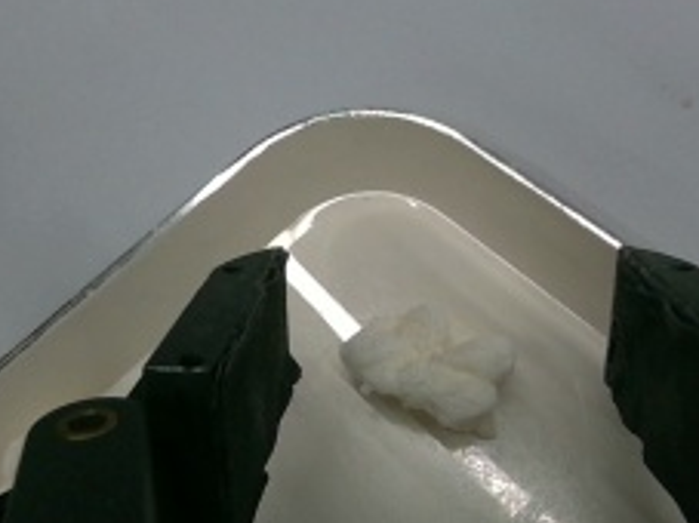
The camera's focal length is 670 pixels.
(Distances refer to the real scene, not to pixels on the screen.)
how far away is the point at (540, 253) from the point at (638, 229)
Approx. 2.4 centimetres

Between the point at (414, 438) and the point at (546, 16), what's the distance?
Approx. 10.3 centimetres

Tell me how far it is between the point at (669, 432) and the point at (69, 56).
Approx. 16.2 centimetres

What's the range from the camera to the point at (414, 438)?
Approx. 11.4 centimetres

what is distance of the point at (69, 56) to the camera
Approx. 17.3 centimetres

